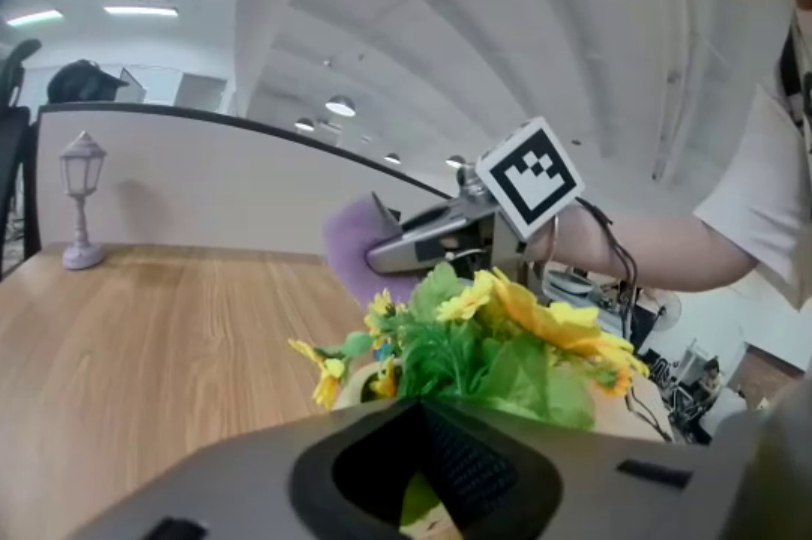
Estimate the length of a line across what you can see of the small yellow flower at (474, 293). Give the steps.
Real size ≈ 3.7 cm
Endpoints: (444, 321), (493, 277)
Size in the image = sqrt((493 - 444)^2 + (321 - 277)^2) = 66 px
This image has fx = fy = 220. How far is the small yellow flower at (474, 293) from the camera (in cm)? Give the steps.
Distance = focal length * real size / size in the image = 220 * 3.7 / 66 = 12.3 cm
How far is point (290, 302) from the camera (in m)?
0.304
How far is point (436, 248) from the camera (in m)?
0.189
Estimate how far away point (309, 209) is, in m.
0.458
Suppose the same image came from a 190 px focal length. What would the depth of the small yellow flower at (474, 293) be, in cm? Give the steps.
Distance = focal length * real size / size in the image = 190 * 3.7 / 66 = 10.7 cm
